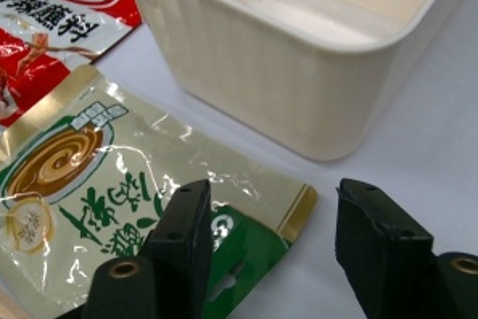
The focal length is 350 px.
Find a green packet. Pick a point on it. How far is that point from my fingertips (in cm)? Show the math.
Where the fingertips would meet: at (273, 202), depth ≈ 11.2 cm
Green packet: at (60, 197), depth ≈ 18.4 cm
Forward = object depth - fingertip depth = 18.4 - 11.2 = 7.2 cm
Right of the fingertips ≈ -10.6 cm
Down from the fingertips ≈ 0.2 cm
Total distance = √(forward² + right² + down²) = √(7.2² + (-10.6)² + 0.2²) = 12.8 cm
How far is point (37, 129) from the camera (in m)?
0.211
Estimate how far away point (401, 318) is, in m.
0.075
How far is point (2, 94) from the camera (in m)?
0.227
